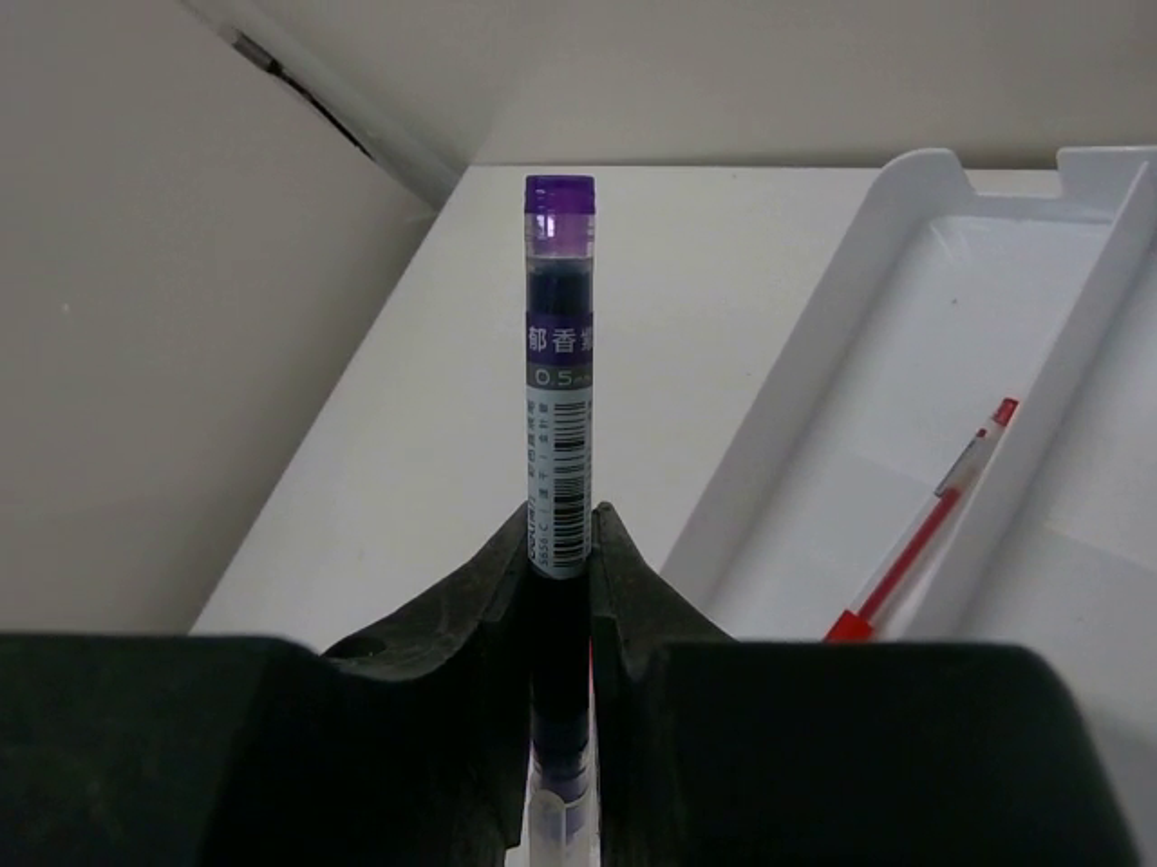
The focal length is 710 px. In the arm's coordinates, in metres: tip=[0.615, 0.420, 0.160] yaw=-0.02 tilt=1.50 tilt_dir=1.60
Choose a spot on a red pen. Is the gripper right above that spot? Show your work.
Red pen: pixel (857, 624)
Where the gripper would land: (808, 664)
Gap right in the image ≈ 0.020 m
Gap up in the image ≈ 0.007 m
Image right, in the arm's axes = (cos(yaw), sin(yaw)) = (cos(-0.02), sin(-0.02)) = (1.000, -0.020)
Image up, in the arm's axes = (-sin(yaw), cos(yaw)) = (0.020, 1.000)
Move = gap right × image right + gap up × image up = 0.020 × (1.000, -0.020) + 0.007 × (0.020, 1.000) = (0.020, 0.007) m
New position = tip + move = (0.615, 0.420) + (0.020, 0.007) = (0.635, 0.427) m
Length of the move = √(0.020² + 0.007²) = 0.021 m
Lined up (within 0.02 m)? 0.021 ≥ 0.02, so no
